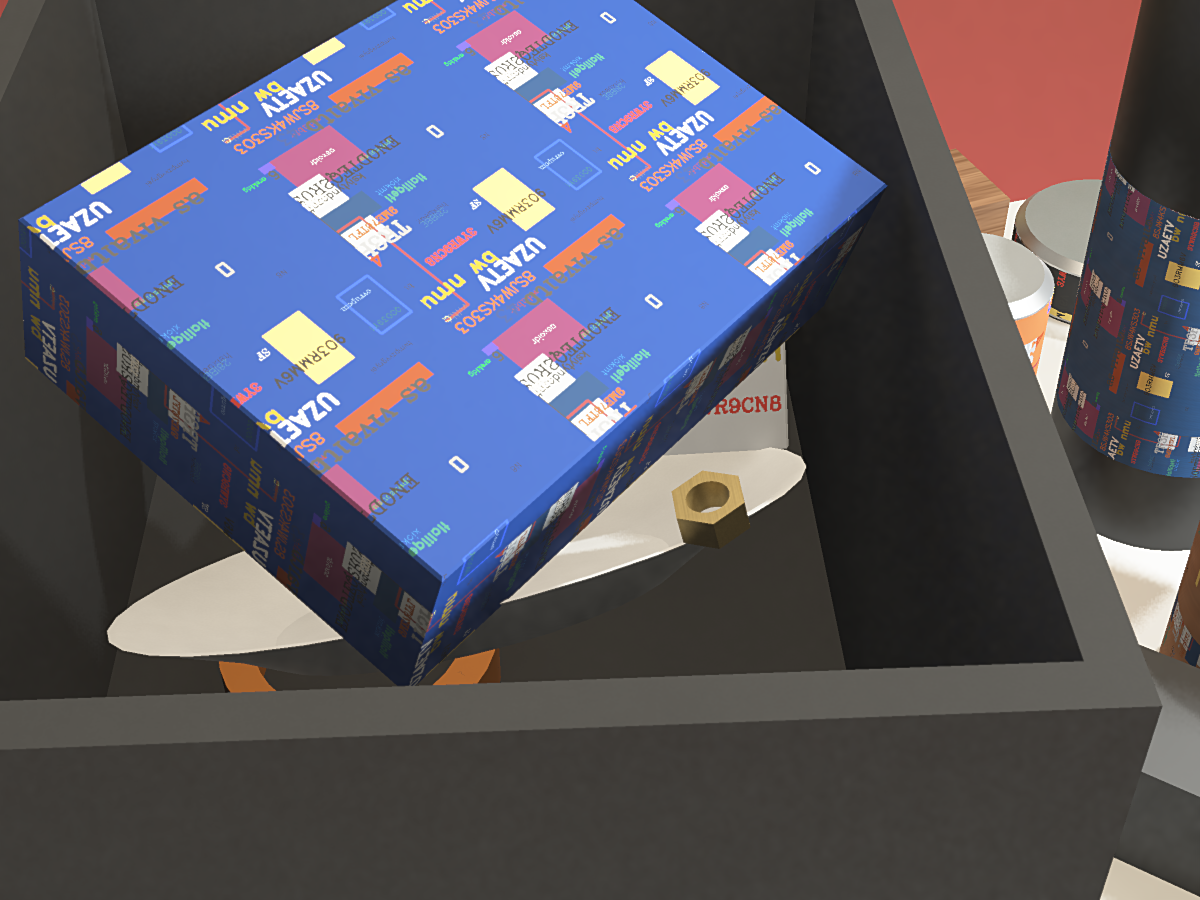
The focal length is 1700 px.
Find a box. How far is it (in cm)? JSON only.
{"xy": [438, 296], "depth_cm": 43.8}
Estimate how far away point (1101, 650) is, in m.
0.352
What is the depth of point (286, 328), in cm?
42.0
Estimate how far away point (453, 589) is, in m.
0.403
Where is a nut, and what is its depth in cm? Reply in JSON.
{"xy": [709, 496], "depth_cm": 48.0}
